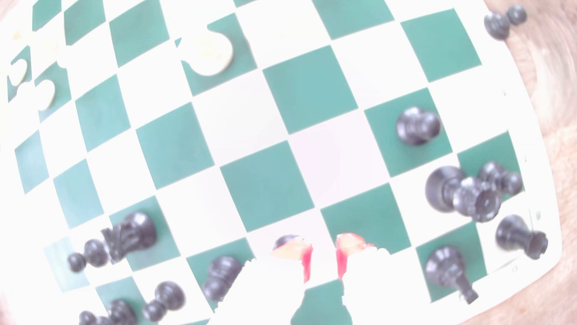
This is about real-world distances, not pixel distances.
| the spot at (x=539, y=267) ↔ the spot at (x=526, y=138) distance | 0.081 m. |
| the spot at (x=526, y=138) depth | 0.172 m. |
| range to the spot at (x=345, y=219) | 0.178 m. |
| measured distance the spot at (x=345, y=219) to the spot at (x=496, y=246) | 0.089 m. |
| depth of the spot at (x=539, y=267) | 0.174 m. |
